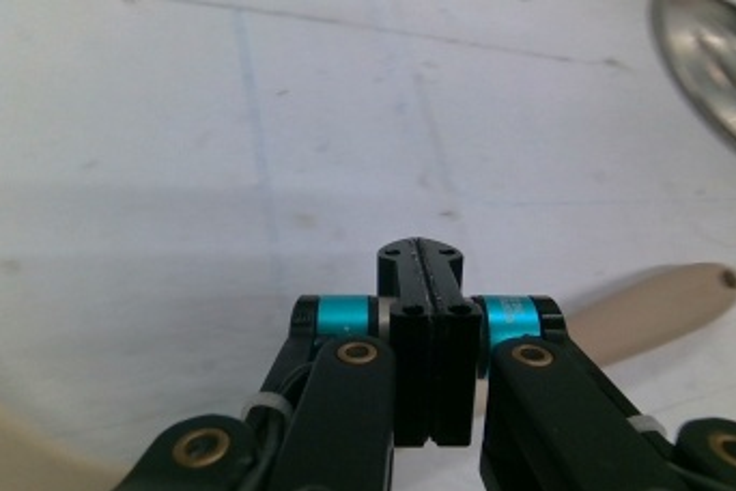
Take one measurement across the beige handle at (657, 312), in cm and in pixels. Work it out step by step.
Physical size ≈ 2.4 cm
Edge pixels: (643, 280), (669, 338)
Size in pixels = √((669 - 643)² + (338 - 280)²) = 64 px
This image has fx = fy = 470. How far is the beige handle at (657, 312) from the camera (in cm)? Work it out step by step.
Depth = focal length × physical size / size in pixels = 470 × 2.4 / 64 = 17.6 cm
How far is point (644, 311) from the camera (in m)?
0.170
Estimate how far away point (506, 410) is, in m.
0.065
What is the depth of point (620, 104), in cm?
22.6
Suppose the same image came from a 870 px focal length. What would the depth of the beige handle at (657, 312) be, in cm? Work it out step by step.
Depth = focal length × physical size / size in pixels = 870 × 2.4 / 64 = 32.6 cm
